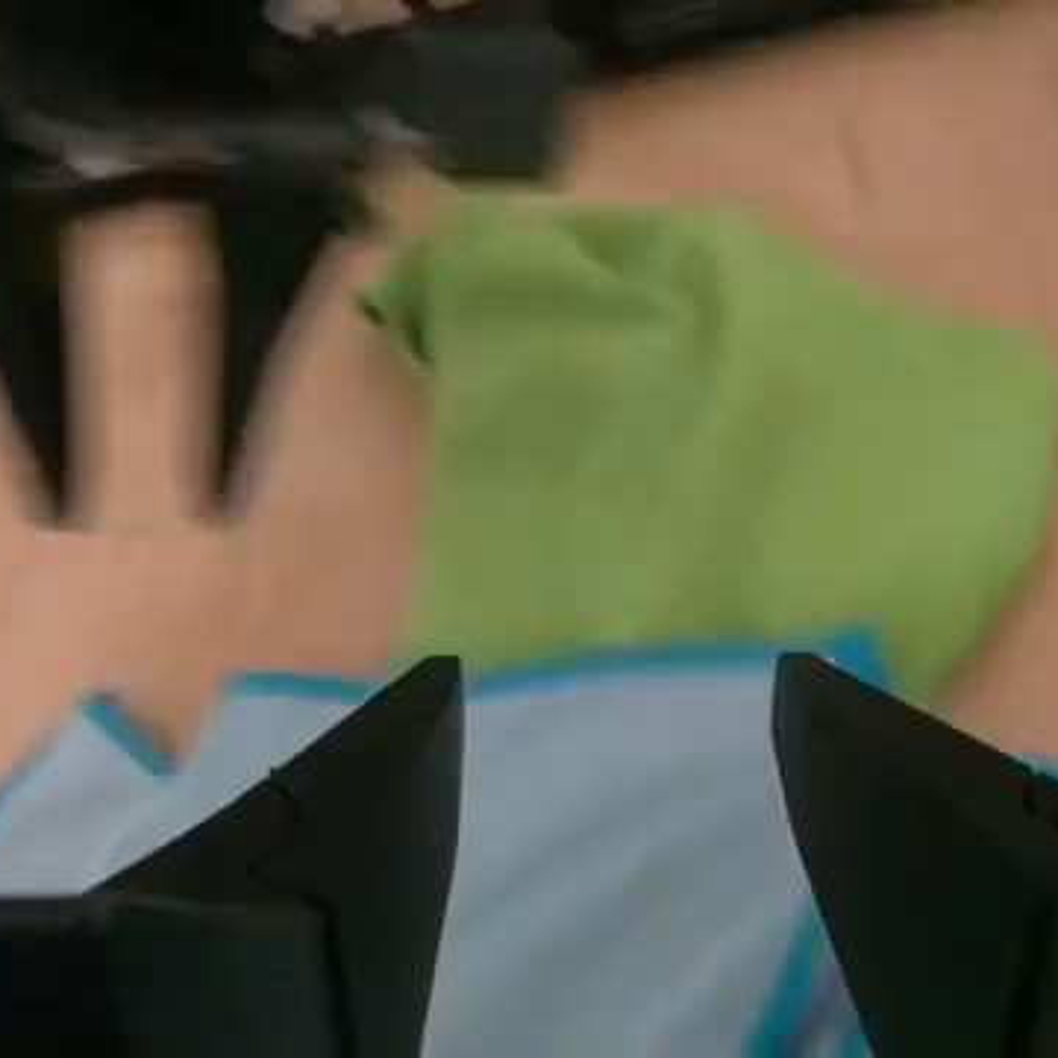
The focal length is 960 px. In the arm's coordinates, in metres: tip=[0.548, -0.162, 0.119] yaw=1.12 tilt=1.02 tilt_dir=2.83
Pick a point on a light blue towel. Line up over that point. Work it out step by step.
Light blue towel: at (636, 944)
Going straight down, the gripper lands at: (701, 926)
Offset right in the image ≈ -0.012 m
Offset up in the image ≈ -0.003 m
Image right, in the arm's axes = (cos(yaw), sin(yaw)) = (cos(1.12), sin(1.12)) = (0.436, 0.900)
Image up, in the arm's axes = (-sin(yaw), cos(yaw)) = (-0.900, 0.436)
Move = offset right · image right + offset up · image up = -0.012 · (0.436, 0.900) + (-0.003) · (-0.900, 0.436) = (-0.003, -0.012) m
New position = tip + move = (0.548, -0.162) + (-0.003, -0.012) = (0.545, -0.174) m
Length of the move = √((-0.003)² + (-0.012)²) = 0.012 m
Lined up before the move (within 0.02 m)? 0.012 < 0.02, so yes
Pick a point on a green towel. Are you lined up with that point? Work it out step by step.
Green towel: at (747, 445)
Going straight down, the gripper lands at: (701, 926)
Offset right in the image ≈ 0.024 m
Offset up in the image ≈ 0.102 m
Image right, in the arm's axes = (cos(yaw), sin(yaw)) = (cos(1.12), sin(1.12)) = (0.436, 0.900)
Image up, in the arm's axes = (-sin(yaw), cos(yaw)) = (-0.900, 0.436)
Move = offset right · image right + offset up · image up = 0.024 · (0.436, 0.900) + 0.102 · (-0.900, 0.436) = (-0.081, 0.066) m
New position = tip + move = (0.548, -0.162) + (-0.081, 0.066) = (0.467, -0.096) m
Length of the move = √((-0.081)² + 0.066²) = 0.104 m
Lined up (within 0.02 m)? 0.104 ≥ 0.02, so no
